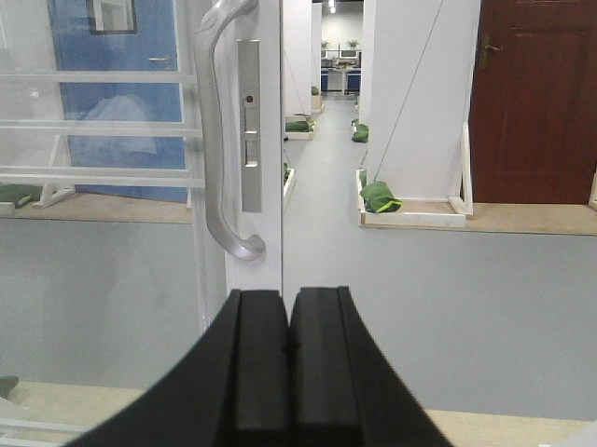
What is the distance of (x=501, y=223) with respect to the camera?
2.75 metres

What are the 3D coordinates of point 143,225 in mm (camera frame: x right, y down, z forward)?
(-199, 35, 639)

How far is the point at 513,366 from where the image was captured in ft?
5.07

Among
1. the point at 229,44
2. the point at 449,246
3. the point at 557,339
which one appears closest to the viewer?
the point at 229,44

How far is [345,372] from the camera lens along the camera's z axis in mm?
85

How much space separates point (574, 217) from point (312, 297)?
10.545 ft

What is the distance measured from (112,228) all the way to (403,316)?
4.713ft

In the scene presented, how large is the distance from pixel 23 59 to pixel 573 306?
210.4cm

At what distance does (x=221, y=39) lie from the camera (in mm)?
534

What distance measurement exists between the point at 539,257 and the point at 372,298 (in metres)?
1.01

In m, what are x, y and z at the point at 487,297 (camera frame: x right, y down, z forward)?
(0.852, 0.416, 1.983)

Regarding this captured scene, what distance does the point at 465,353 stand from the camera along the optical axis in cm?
161.1

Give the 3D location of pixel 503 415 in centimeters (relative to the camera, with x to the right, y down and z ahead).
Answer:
(60.1, 60.3, 129.8)

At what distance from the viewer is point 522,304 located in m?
1.94

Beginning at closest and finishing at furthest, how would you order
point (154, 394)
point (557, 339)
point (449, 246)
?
1. point (154, 394)
2. point (557, 339)
3. point (449, 246)

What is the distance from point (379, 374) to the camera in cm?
8.4

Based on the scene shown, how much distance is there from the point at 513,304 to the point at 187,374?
6.962 ft

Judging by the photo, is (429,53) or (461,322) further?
(429,53)

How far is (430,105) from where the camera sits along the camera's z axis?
9.580ft

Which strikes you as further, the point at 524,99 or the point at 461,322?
the point at 524,99

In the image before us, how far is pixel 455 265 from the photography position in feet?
7.44

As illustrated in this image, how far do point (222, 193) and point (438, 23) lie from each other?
103.86 inches

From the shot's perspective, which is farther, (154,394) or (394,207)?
(394,207)
